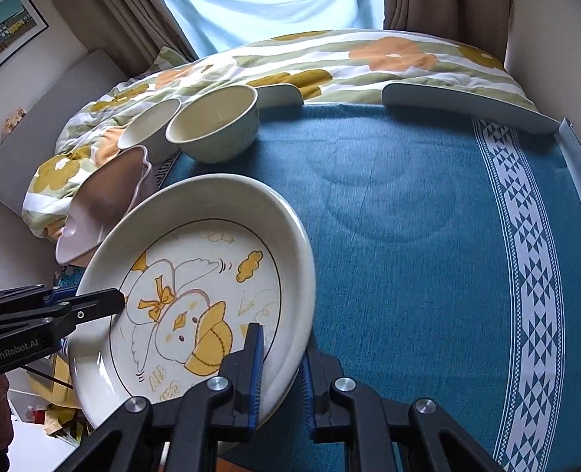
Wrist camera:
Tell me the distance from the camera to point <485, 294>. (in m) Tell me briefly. The scene depth at point <485, 294> is 0.164 meters.
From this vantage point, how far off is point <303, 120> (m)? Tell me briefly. The distance from the camera to point <303, 120> is 0.311 meters.
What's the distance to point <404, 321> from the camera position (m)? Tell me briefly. Point <404, 321> is at a depth of 0.172 meters.
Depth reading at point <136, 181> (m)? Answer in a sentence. The estimated depth of point <136, 181> from the camera is 0.302 meters.
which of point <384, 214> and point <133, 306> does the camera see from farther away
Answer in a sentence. Between point <133, 306> and point <384, 214>, the one that lies farther from the camera is point <384, 214>.
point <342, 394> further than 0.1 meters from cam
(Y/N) N
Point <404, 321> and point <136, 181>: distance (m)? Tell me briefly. Point <404, 321> and point <136, 181> are 0.338 meters apart.
